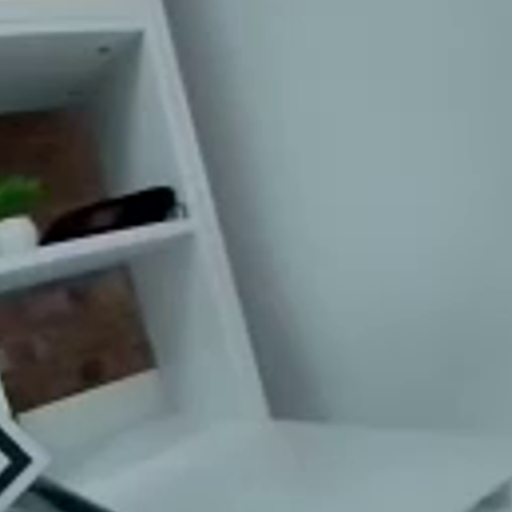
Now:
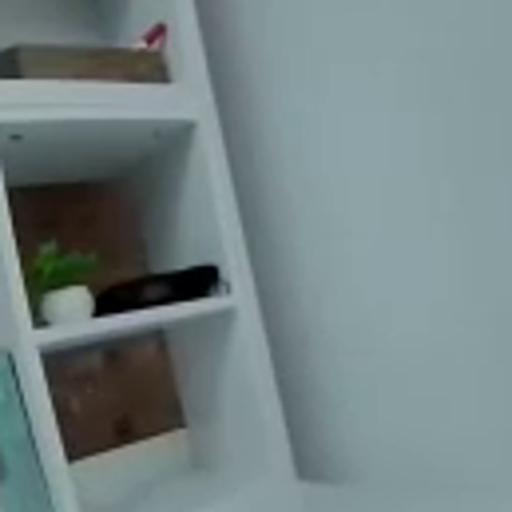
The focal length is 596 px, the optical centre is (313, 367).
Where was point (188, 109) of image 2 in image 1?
[134, 19]
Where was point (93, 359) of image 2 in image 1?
[56, 300]
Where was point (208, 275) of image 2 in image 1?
[163, 199]
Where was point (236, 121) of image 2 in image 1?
[192, 33]
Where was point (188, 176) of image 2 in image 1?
[139, 93]
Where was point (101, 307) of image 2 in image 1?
[46, 238]
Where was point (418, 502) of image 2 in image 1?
[396, 437]
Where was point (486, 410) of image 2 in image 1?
[472, 336]
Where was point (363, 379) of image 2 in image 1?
[340, 307]
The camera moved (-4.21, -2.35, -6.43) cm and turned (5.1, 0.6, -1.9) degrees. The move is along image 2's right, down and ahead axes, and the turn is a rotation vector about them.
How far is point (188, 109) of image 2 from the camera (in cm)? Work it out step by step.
Match in image 1: (134, 19)
Lens distortion: too large to triangulate
Estimated depth: about 71.4 cm
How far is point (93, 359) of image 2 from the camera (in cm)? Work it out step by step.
Match in image 1: (56, 300)
Lens distortion: too large to triangulate
Estimated depth: about 91.8 cm
